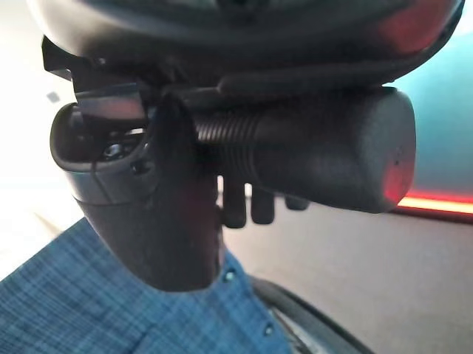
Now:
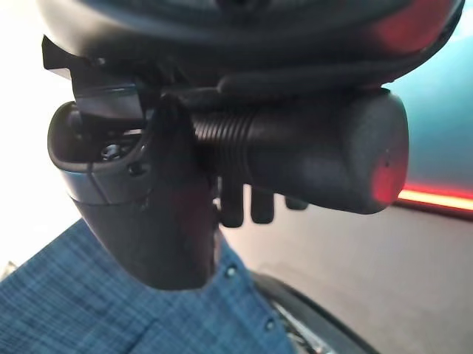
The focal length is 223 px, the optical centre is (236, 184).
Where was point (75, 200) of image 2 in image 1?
on the gripper
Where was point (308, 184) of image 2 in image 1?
on the gripper
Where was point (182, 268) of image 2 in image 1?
on the gripper
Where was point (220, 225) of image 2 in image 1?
on the gripper
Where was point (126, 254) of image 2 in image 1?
on the gripper
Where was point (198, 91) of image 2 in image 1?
on the gripper
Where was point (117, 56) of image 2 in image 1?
on the gripper
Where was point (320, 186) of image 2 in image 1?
on the gripper
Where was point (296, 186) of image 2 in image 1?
on the gripper
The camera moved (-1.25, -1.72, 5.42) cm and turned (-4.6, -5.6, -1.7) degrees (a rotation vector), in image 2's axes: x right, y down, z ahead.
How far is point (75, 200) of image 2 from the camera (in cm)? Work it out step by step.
Match in image 1: it moves with the camera, so can't triangulate
Depth ≈ 6.0 cm
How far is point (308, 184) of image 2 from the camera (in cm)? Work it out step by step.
Match in image 1: it moves with the camera, so can't triangulate
Depth ≈ 6.3 cm
